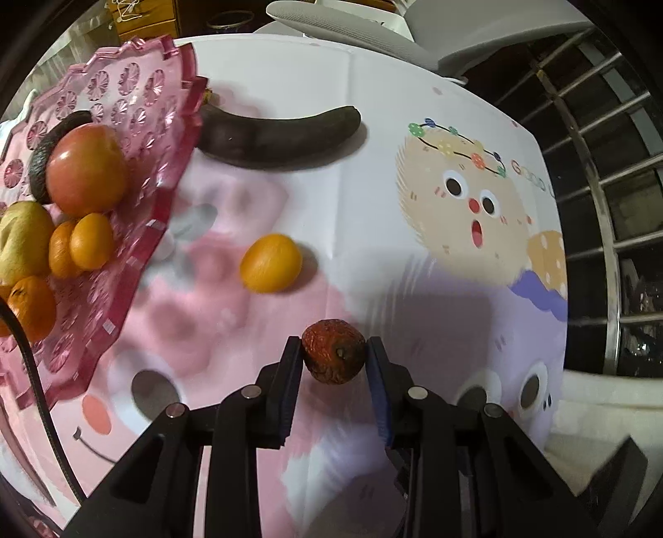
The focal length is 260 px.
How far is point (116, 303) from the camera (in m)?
0.074
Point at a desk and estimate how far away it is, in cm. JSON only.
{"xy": [373, 104], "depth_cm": 19.3}
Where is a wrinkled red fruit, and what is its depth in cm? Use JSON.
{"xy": [334, 352], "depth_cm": 10.8}
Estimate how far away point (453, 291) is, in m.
0.185
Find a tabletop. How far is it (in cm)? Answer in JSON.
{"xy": [373, 207], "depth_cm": 17.8}
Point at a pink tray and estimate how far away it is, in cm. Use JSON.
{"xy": [137, 137], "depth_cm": 12.3}
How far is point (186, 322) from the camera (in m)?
0.142
